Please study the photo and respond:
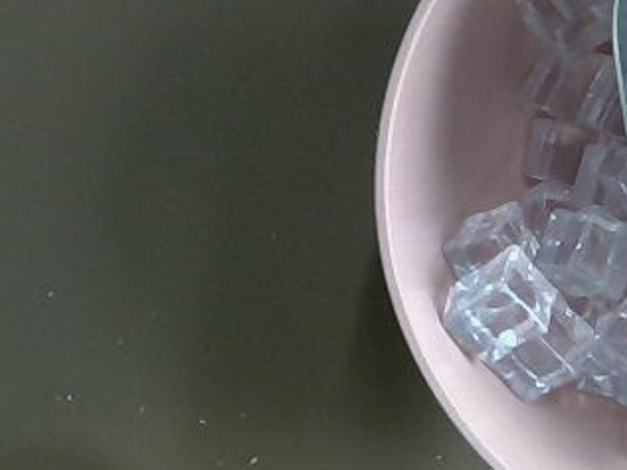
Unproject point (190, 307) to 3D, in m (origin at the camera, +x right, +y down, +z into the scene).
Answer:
(-0.046, 0.027, 0.350)

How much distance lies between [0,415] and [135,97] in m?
0.134

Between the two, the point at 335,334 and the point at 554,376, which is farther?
the point at 335,334

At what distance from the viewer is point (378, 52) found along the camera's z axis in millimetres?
328

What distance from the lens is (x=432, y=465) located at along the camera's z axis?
0.340 meters

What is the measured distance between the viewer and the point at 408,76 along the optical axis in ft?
0.763

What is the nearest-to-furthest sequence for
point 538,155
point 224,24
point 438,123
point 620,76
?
point 620,76 < point 438,123 < point 538,155 < point 224,24

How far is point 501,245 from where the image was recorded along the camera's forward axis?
27.0cm

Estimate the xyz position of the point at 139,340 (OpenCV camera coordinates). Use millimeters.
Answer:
(-65, 40, 356)

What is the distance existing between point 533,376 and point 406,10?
0.457 ft

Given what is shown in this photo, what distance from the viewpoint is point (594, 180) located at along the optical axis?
278 mm

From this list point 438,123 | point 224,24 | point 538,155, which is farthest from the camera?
point 224,24

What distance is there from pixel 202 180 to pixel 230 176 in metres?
0.011

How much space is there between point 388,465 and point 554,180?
0.408ft

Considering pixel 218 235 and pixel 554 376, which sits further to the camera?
pixel 218 235

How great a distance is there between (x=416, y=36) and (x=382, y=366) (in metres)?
0.148

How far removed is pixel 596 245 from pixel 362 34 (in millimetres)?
120

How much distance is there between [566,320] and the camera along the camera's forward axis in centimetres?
26.3

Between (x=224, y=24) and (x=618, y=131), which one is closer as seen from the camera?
(x=618, y=131)

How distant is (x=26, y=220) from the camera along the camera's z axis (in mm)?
359

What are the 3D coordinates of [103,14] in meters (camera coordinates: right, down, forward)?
(-0.078, -0.082, 0.346)

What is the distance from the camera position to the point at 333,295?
0.340 m

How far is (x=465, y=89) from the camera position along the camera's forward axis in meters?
0.273
